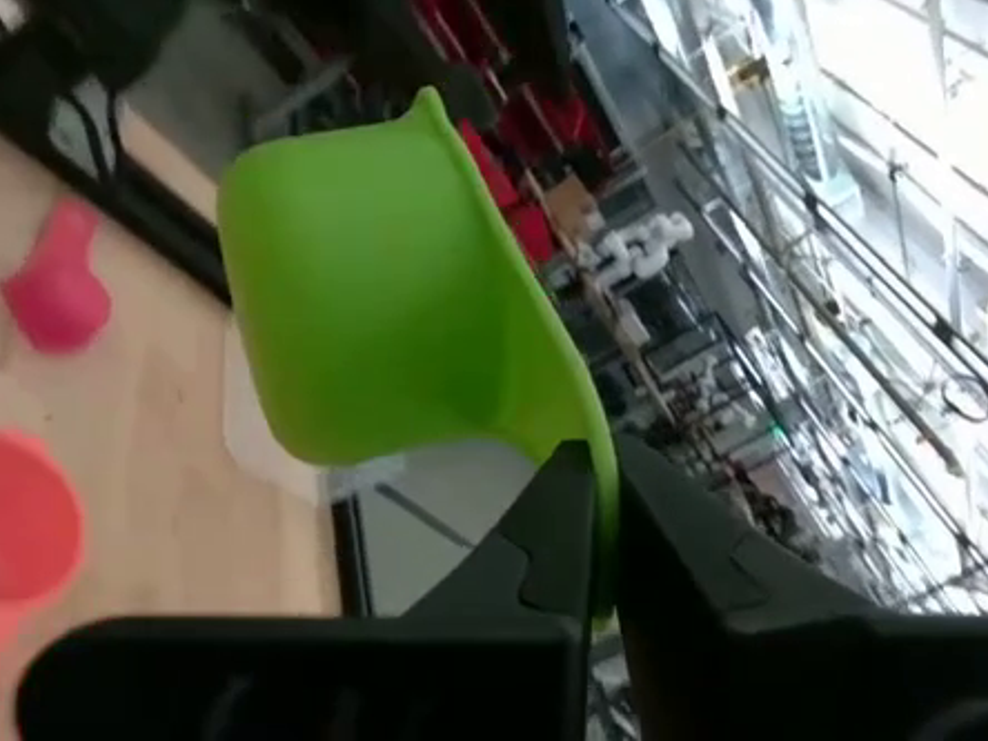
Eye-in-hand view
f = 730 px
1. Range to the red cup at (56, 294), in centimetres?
43.8 cm
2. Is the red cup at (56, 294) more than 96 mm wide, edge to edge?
no
